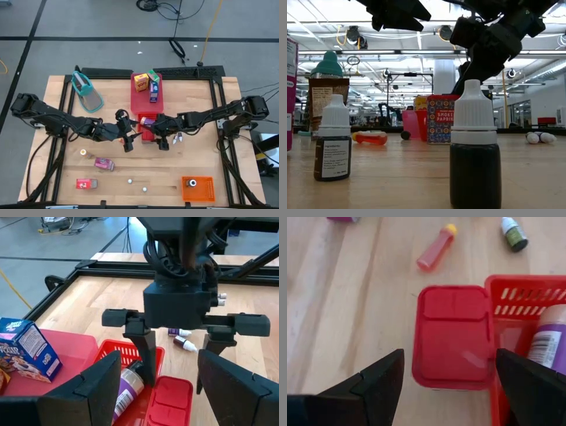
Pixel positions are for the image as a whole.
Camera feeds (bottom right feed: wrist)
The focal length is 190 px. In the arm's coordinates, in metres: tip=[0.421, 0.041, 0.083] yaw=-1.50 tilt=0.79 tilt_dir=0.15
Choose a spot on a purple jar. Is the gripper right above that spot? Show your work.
Purple jar: at (565, 341)
Where the gripper would land: (449, 356)
Error right in the picture ≈ 0.089 m
Error up in the picture ≈ 0.019 m
Picture right, in the arm's axes = (cos(yaw), sin(yaw)) = (cos(-1.50), sin(-1.50)) = (0.071, -0.997)
Picture up, in the arm's axes = (-sin(yaw), cos(yaw)) = (0.997, 0.071)
Move = error right * picture right + error up * picture up = 0.089 * (0.071, -0.997) + 0.019 * (0.997, 0.071) = (0.025, -0.087) m
Target = tip + move = (0.421, 0.041) + (0.025, -0.087) = (0.446, -0.046) m
Distance to move = sqrt(0.025^2 + (-0.087)^2) = 0.091 m
Lined up (within 0.02 m)? 0.091 >= 0.02, so no
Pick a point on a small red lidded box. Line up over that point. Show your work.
Small red lidded box: at (453, 337)
Where the gripper would land: (449, 356)
Error right in the picture ≈ 0.003 m
Error up in the picture ≈ 0.012 m
Picture right, in the arm's axes = (cos(yaw), sin(yaw)) = (cos(-1.50), sin(-1.50)) = (0.071, -0.997)
Picture up, in the arm's axes = (-sin(yaw), cos(yaw)) = (0.997, 0.071)
Move = error right * picture right + error up * picture up = 0.003 * (0.071, -0.997) + 0.012 * (0.997, 0.071) = (0.012, -0.002) m
Target = tip + move = (0.421, 0.041) + (0.012, -0.002) = (0.433, 0.039) m
Distance to move = sqrt(0.012^2 + (-0.002)^2) = 0.012 m
Lined up to begin with (within 0.02 m)? 0.012 < 0.02, so yes
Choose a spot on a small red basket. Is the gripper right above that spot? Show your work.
Small red basket: at (518, 294)
Where the gripper would land: (449, 356)
Error right in the picture ≈ 0.063 m
Error up in the picture ≈ 0.064 m
Picture right, in the arm's axes = (cos(yaw), sin(yaw)) = (cos(-1.50), sin(-1.50)) = (0.071, -0.997)
Picture up, in the arm's axes = (-sin(yaw), cos(yaw)) = (0.997, 0.071)
Move = error right * picture right + error up * picture up = 0.063 * (0.071, -0.997) + 0.064 * (0.997, 0.071) = (0.068, -0.058) m
Target = tip + move = (0.421, 0.041) + (0.068, -0.058) = (0.489, -0.017) m
Distance to move = sqrt(0.068^2 + (-0.058)^2) = 0.089 m
Lined up (within 0.02 m)? 0.089 >= 0.02, so no
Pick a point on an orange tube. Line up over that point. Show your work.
Orange tube: at (435, 247)
Where the gripper would land: (449, 356)
Error right in the picture ≈ -0.010 m
Error up in the picture ≈ 0.145 m
Picture right, in the arm's axes = (cos(yaw), sin(yaw)) = (cos(-1.50), sin(-1.50)) = (0.071, -0.997)
Picture up, in the arm's axes = (-sin(yaw), cos(yaw)) = (0.997, 0.071)
Move = error right * picture right + error up * picture up = -0.010 * (0.071, -0.997) + 0.145 * (0.997, 0.071) = (0.144, 0.020) m
Target = tip + move = (0.421, 0.041) + (0.144, 0.020) = (0.565, 0.061) m
Distance to move = sqrt(0.144^2 + 0.020^2) = 0.145 m
Lined up to begin with (within 0.02 m)? 0.145 >= 0.02, so no
